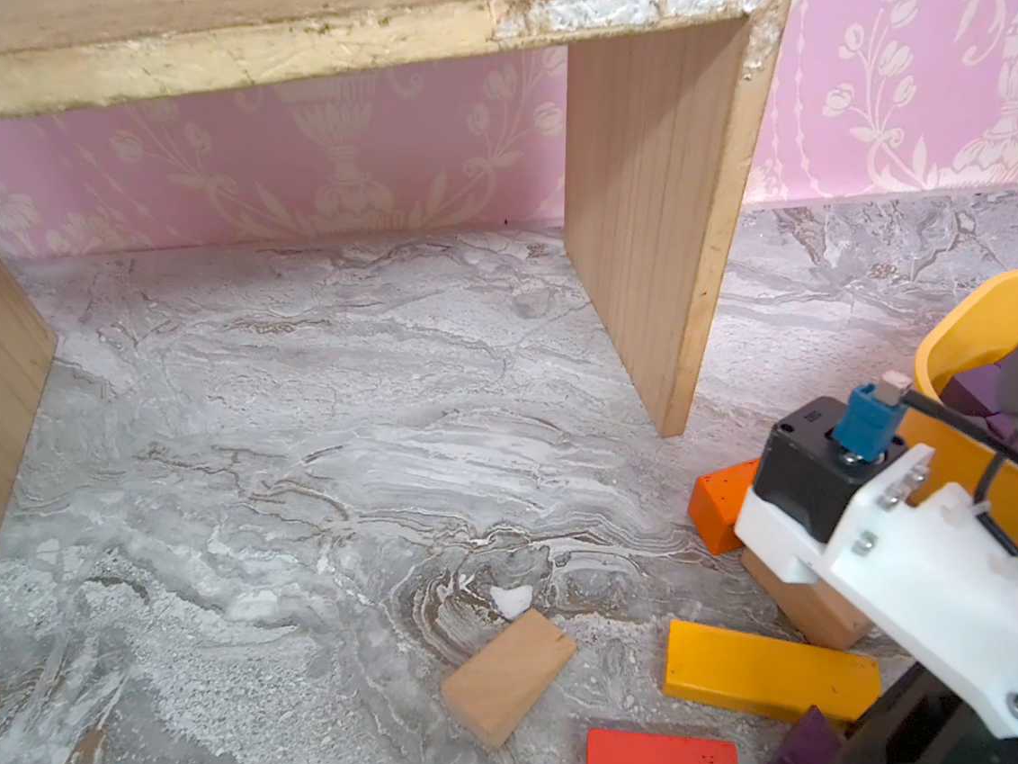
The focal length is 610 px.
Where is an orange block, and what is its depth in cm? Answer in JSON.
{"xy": [717, 498], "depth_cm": 30.0}
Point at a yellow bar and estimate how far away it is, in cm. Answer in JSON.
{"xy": [735, 670], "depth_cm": 26.3}
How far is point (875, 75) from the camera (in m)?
0.476
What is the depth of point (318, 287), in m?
0.457
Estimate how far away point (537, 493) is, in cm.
34.0
